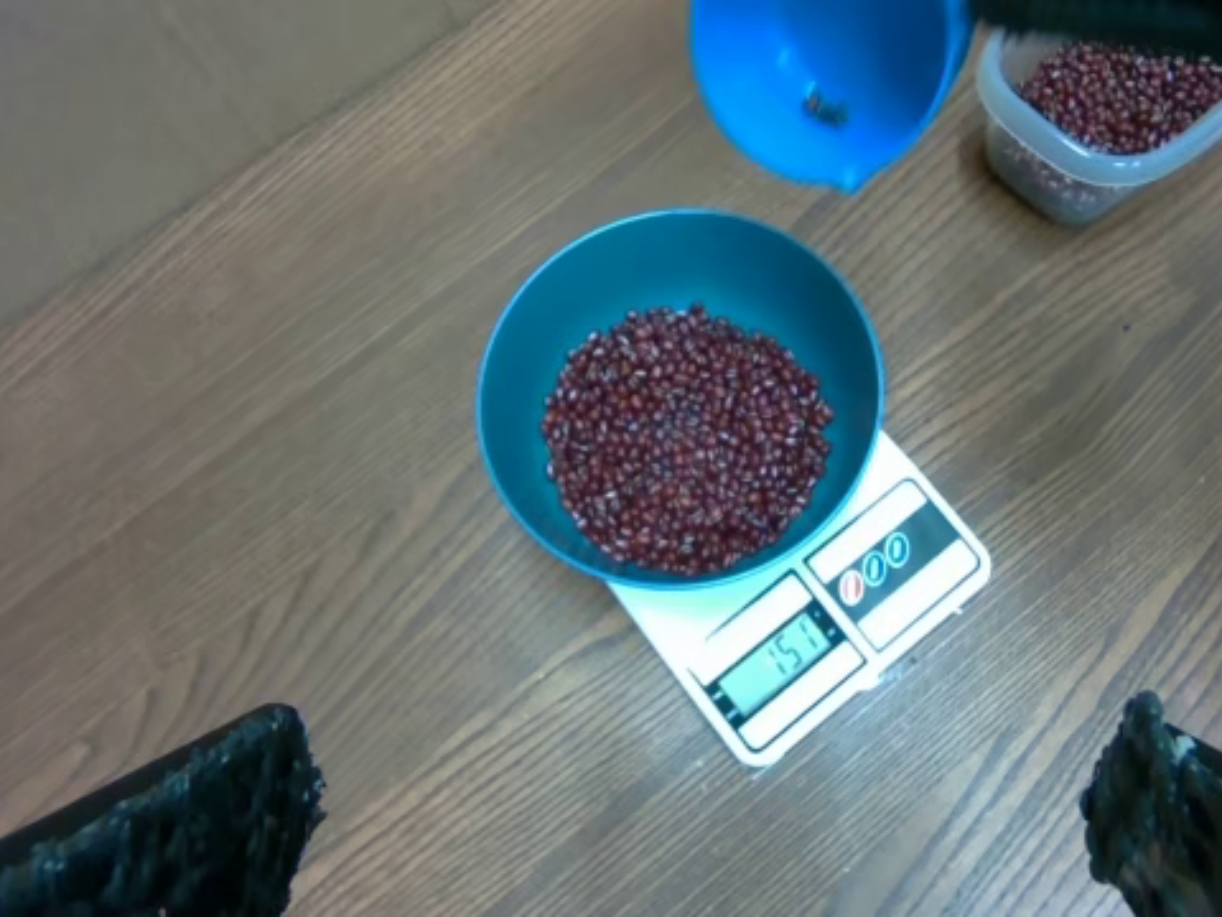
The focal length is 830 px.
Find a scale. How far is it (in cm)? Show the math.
Location: (780, 640)
Edge pixels: (679, 683), (936, 491)
Size in the image = √((936 − 679)² + (683 − 491)²) = 321 px
Real size ≈ 15.4 cm
Distance from the camera = focal length × real size ÷ size in the image = 830 × 15.4 ÷ 321 = 39.8 cm
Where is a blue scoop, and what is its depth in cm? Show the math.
Location: (826, 75)
Edge pixels: (703, 95), (945, 95)
Size in the image = 945 − 703 = 242 px
Real size ≈ 8.0 cm
Distance from the camera = focal length × real size ÷ size in the image = 830 × 8.0 ÷ 242 = 27.4 cm
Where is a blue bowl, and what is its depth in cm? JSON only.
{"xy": [678, 258], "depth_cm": 38.9}
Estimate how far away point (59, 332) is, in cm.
49.1
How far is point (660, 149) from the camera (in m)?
0.504
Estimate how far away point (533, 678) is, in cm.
40.7
